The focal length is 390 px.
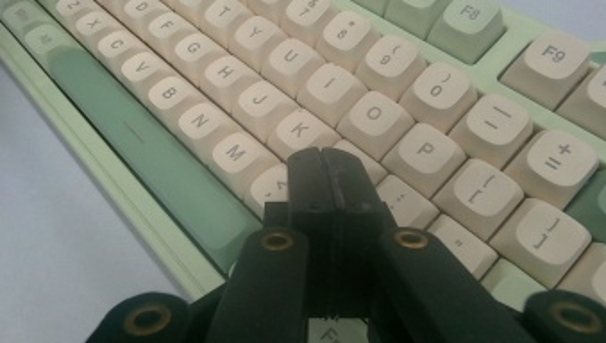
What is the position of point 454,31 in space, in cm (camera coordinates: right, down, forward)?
(4.9, -4.5, 12.6)

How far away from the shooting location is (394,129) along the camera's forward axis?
0.117 meters

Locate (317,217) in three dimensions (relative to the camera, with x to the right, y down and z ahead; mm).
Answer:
(3, 9, 77)

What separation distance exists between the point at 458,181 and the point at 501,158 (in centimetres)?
1.5

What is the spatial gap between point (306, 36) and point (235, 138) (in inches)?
1.85

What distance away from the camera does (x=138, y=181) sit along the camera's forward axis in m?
0.128

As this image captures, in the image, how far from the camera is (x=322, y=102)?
12.6cm

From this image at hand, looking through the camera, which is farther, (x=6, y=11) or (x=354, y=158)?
(x=6, y=11)

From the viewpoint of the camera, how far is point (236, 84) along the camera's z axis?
0.441 feet

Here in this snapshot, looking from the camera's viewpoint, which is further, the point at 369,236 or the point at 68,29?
the point at 68,29

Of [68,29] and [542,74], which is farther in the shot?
[68,29]

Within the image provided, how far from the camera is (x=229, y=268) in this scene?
0.108 m

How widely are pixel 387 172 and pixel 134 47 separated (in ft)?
0.354

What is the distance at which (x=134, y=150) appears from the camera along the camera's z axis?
13.0 centimetres

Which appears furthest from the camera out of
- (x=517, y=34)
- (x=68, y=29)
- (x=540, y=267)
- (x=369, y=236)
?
(x=68, y=29)

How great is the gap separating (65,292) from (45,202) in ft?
0.135

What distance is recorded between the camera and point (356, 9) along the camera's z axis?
14.6cm

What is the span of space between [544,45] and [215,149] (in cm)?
10.3

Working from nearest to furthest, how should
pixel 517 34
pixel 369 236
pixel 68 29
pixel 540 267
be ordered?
pixel 369 236 < pixel 540 267 < pixel 517 34 < pixel 68 29

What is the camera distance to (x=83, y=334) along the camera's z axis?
13.1cm

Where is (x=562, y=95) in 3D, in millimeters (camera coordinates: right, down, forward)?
(74, -22, 113)

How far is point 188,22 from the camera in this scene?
16.0 cm

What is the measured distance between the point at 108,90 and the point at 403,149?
109mm
